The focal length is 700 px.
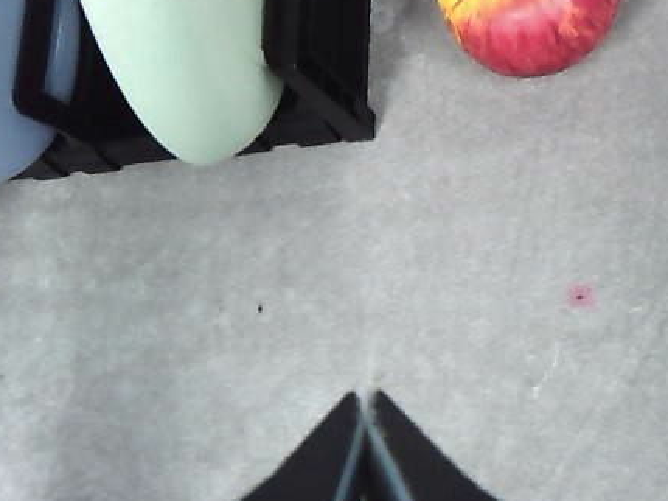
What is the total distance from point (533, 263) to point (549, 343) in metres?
0.04

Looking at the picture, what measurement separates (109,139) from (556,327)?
267 millimetres

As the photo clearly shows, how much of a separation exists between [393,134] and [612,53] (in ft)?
0.35

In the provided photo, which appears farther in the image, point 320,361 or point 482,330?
point 320,361

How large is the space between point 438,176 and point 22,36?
223 millimetres

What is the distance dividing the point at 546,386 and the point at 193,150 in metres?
0.17

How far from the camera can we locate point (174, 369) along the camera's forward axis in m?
0.38

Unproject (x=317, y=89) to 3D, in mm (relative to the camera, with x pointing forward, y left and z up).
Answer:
(303, 7, 69)

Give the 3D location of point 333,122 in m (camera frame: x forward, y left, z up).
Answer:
(0.335, 0.000, 0.061)

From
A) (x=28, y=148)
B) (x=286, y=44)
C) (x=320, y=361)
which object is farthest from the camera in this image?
(x=28, y=148)

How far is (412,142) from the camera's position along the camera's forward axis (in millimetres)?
344

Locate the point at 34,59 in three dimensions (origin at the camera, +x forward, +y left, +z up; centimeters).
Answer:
(37.5, 15.4, 9.8)

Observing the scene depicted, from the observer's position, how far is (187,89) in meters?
0.25

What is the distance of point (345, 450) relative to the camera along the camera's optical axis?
4.04 inches

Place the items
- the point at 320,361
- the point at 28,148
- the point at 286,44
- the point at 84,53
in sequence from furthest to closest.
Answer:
the point at 84,53 → the point at 28,148 → the point at 320,361 → the point at 286,44

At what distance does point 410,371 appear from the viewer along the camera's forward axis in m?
0.32

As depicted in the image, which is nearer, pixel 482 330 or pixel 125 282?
pixel 482 330

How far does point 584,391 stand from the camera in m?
0.28

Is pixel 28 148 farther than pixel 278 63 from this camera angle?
Yes

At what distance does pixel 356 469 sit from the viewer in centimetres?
10.7

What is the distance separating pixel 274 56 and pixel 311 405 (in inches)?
6.37

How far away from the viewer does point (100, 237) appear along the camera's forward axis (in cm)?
42.3

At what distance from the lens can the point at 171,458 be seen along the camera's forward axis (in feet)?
1.21
